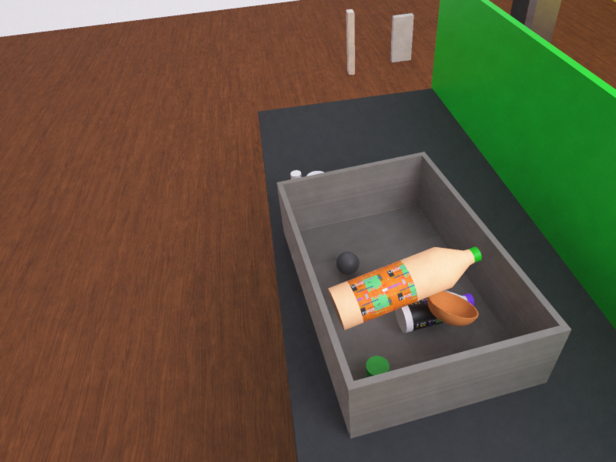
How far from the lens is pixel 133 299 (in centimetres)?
205.5

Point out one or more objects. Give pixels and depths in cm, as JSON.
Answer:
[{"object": "ball", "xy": [347, 262], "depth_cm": 114.4}, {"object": "bowl", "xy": [453, 307], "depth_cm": 100.6}, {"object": "bottle", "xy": [400, 284], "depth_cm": 91.5}]

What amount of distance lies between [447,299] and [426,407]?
0.239 m

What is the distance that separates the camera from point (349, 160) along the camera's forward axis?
5.127ft

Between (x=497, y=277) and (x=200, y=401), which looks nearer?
(x=497, y=277)

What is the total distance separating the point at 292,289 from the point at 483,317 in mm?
442

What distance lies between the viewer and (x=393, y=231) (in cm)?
128.7

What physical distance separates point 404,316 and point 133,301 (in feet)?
4.648

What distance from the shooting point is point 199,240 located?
2.306 metres

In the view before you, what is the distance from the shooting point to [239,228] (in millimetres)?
2351

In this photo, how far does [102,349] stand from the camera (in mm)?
1870

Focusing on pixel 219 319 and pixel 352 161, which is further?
pixel 219 319

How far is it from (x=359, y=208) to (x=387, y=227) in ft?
0.303

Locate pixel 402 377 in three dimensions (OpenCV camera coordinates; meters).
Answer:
(0.155, 0.240, 0.784)

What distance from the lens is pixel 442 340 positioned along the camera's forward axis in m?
1.018

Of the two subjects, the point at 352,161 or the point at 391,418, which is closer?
the point at 391,418

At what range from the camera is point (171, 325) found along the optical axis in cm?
193.2

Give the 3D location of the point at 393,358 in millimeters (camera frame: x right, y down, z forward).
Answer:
(177, 265, 995)
